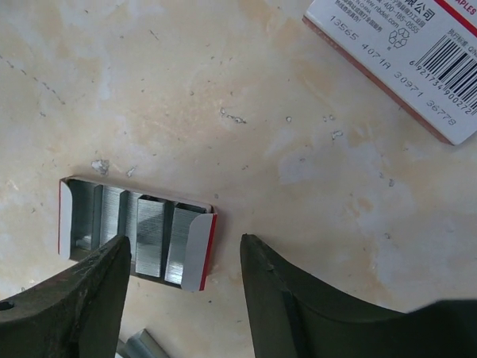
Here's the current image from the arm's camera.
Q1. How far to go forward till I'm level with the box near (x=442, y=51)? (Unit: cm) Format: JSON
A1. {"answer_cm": 2.2}

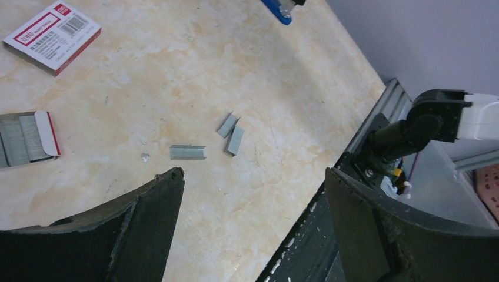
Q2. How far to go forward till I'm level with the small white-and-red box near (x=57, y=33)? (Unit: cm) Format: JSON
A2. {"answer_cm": 13.4}

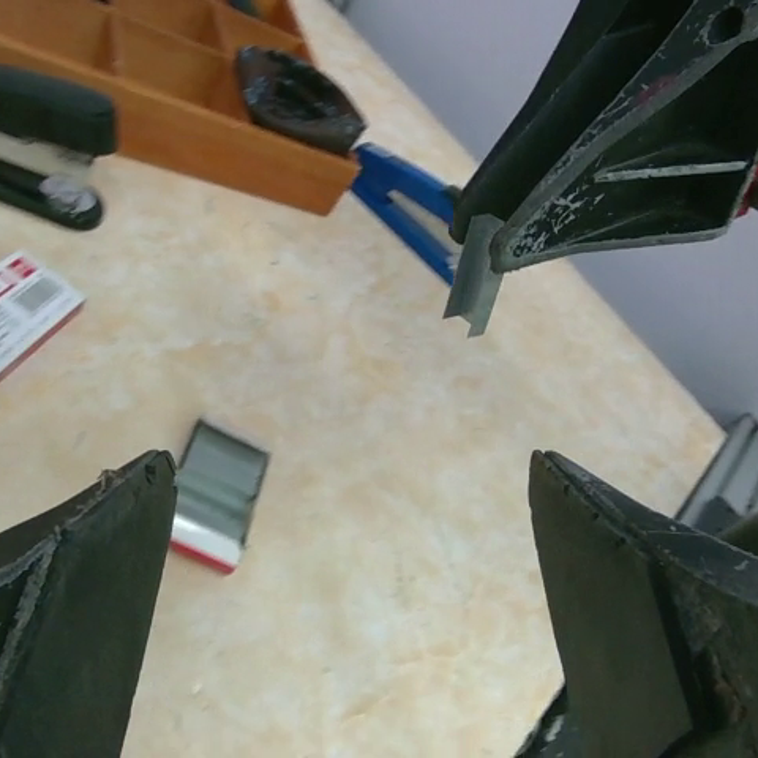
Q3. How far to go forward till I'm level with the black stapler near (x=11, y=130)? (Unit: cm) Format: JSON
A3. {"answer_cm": 22.2}

